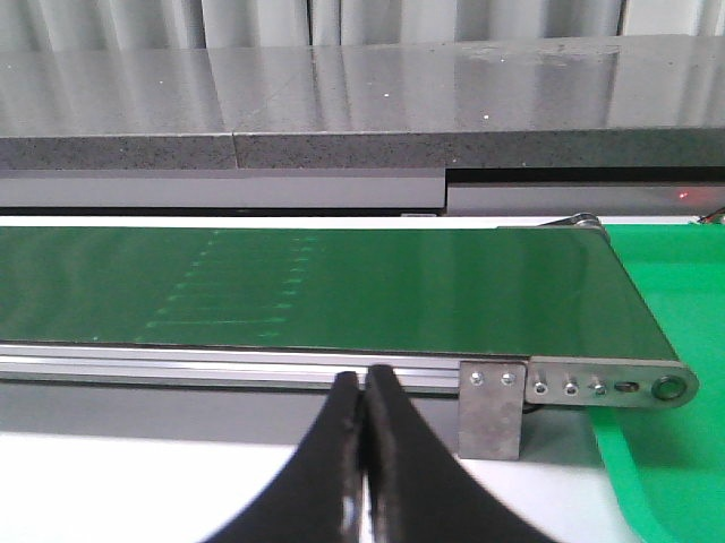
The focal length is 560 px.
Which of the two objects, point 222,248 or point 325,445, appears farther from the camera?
point 222,248

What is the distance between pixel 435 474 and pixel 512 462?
0.881 ft

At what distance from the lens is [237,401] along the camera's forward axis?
14.59 inches

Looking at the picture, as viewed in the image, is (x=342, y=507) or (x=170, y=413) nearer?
(x=342, y=507)

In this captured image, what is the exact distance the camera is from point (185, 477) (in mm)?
317

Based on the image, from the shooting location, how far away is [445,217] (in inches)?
23.88

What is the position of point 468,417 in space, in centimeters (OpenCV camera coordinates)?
(6.0, 8.7, 30.5)

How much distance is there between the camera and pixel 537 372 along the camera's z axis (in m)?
0.284

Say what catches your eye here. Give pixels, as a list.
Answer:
- green tray (680, 341)

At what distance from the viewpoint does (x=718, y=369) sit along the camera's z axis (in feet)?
1.219

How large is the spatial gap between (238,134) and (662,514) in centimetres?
47.9

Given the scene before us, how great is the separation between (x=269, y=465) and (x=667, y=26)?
1.120 m

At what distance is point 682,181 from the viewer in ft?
1.883

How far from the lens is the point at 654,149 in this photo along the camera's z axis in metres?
0.540

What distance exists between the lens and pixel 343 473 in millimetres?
76

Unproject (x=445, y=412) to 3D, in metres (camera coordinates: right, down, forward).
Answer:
(0.051, 0.091, 0.330)

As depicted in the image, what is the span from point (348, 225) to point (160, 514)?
360 millimetres

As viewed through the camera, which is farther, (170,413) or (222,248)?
(222,248)
